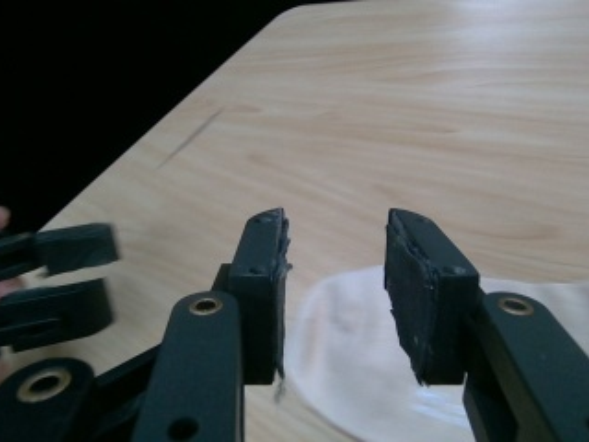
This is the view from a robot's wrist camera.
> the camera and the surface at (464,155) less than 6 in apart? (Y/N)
N
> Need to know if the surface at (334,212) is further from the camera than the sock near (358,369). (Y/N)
Y
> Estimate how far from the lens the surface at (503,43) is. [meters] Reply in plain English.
The range from the camera to the surface at (503,43) is 0.290 m.
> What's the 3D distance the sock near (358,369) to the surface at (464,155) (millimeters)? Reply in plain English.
The distance from the sock near (358,369) to the surface at (464,155) is 139 mm.
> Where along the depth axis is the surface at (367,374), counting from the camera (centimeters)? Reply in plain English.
Seen from the camera, the surface at (367,374) lies at a depth of 17.4 cm.
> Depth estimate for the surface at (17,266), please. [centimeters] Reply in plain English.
The surface at (17,266) sits 21.5 cm from the camera.
